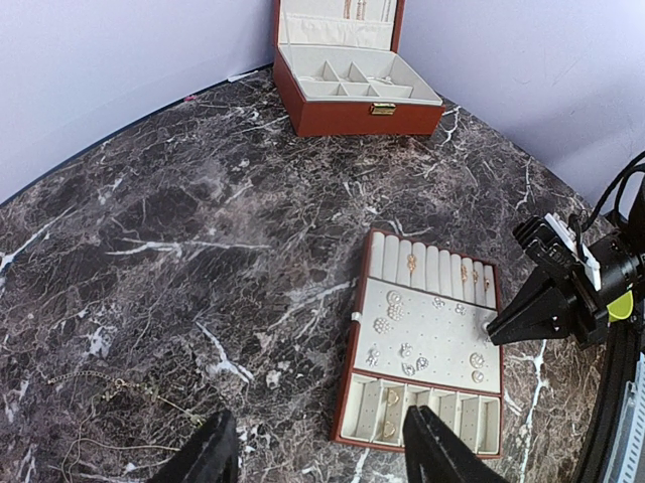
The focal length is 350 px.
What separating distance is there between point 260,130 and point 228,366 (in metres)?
0.32

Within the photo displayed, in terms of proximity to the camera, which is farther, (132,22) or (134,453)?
(132,22)

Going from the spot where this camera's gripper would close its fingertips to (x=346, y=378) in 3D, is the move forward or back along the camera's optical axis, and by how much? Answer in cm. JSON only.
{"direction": "forward", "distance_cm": 16.9}

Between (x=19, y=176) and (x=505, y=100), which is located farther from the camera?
(x=505, y=100)

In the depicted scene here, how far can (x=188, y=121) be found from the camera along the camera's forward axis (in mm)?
444

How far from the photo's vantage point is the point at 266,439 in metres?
0.24

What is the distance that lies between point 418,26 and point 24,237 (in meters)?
0.81

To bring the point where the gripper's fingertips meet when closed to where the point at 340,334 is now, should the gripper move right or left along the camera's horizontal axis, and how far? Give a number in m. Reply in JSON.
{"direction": "right", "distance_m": 0.021}

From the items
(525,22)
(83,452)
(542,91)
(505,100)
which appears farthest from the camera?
(505,100)

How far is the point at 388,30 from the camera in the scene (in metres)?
0.55

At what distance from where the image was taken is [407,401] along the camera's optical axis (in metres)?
0.27

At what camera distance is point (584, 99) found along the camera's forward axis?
48.7 cm

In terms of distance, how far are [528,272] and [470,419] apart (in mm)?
227

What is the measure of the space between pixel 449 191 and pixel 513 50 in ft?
1.26

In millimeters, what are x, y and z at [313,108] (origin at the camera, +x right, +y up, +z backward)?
(0, 175, -426)

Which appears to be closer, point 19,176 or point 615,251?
point 615,251

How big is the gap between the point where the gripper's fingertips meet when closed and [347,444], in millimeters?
172

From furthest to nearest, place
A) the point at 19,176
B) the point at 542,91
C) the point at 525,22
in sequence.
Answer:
1. the point at 542,91
2. the point at 525,22
3. the point at 19,176

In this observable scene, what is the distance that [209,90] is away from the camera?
49.6 centimetres

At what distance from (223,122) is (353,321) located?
1.073 feet

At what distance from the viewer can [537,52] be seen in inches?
19.79

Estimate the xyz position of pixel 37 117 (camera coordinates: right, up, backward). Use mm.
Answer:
(-343, 156, -314)

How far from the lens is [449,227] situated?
16.10 inches

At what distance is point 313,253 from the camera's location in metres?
0.35

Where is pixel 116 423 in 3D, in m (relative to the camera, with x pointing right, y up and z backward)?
(-0.160, -0.146, -0.223)

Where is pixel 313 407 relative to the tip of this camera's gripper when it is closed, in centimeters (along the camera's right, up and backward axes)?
(-0.3, -8.1, -17.2)

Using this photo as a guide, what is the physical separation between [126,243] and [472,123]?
1.978ft
